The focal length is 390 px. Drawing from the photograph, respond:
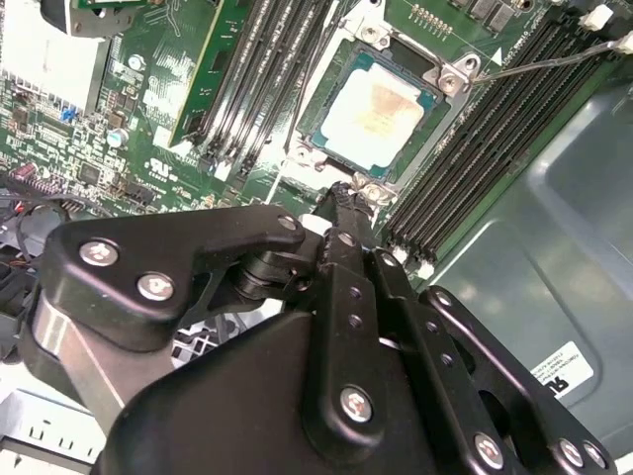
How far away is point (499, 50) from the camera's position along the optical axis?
189 millimetres

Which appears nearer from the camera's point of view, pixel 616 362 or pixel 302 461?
pixel 302 461

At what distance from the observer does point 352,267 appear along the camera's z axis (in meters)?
0.112

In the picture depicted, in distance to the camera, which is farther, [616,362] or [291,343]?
[616,362]

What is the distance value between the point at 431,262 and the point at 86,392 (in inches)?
8.18

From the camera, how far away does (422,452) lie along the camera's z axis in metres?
0.067

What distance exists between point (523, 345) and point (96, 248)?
17.2 cm

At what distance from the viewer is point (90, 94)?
20.6 cm

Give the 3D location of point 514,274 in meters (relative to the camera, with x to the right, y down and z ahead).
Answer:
(0.100, 0.019, 0.195)

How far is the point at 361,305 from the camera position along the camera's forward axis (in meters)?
0.089

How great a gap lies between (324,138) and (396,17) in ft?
0.219

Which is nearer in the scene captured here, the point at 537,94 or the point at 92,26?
the point at 92,26

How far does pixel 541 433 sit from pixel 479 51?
0.173 meters

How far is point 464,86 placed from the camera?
0.197 metres

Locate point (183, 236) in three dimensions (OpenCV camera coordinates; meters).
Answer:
(-0.028, 0.000, 0.085)

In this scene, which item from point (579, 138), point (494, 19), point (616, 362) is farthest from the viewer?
point (579, 138)

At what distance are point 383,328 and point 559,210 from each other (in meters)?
0.137

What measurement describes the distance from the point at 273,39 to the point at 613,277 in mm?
180

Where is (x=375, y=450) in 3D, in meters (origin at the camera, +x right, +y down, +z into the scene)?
(0.010, 0.035, 0.063)

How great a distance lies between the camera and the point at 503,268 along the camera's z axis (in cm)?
20.4

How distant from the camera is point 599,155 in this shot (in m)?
0.184

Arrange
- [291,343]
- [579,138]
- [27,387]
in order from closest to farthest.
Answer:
[291,343]
[579,138]
[27,387]

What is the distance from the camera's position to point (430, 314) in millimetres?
100
